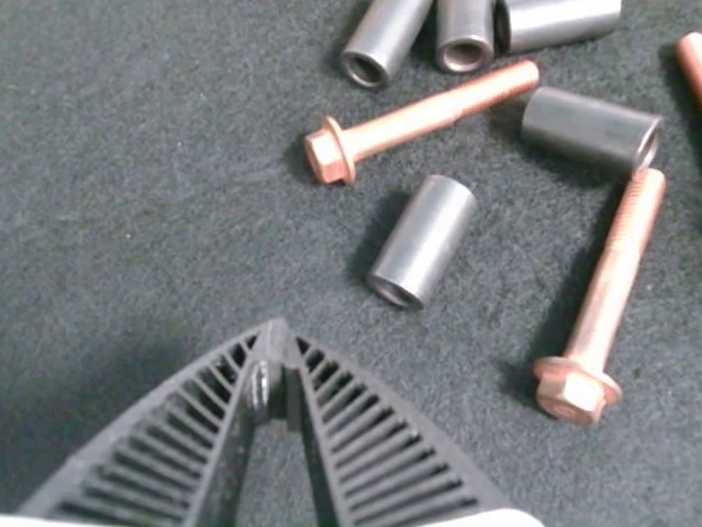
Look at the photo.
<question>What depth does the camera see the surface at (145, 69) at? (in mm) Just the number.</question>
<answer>204</answer>
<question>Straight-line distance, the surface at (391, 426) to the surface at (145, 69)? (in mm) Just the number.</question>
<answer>153</answer>
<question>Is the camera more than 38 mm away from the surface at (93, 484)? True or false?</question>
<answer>true</answer>
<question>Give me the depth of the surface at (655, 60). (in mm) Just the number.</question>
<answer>199</answer>
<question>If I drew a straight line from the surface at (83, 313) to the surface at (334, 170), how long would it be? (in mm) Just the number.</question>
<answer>80</answer>
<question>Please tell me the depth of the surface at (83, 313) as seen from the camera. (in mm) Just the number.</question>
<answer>174</answer>
